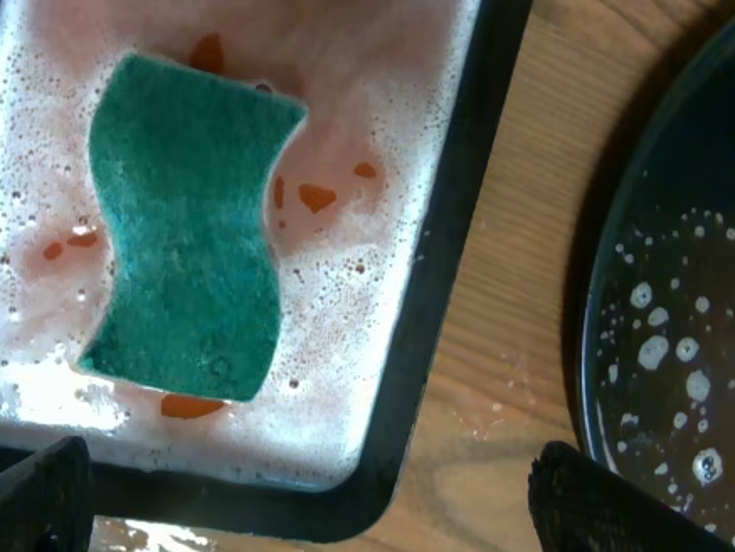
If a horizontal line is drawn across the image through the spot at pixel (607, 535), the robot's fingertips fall above it.
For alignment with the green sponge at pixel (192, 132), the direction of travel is left.
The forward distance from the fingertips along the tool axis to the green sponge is 4.9 in.
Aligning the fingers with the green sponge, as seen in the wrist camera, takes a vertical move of 1.3 in up.
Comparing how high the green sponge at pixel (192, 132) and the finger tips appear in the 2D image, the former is higher.
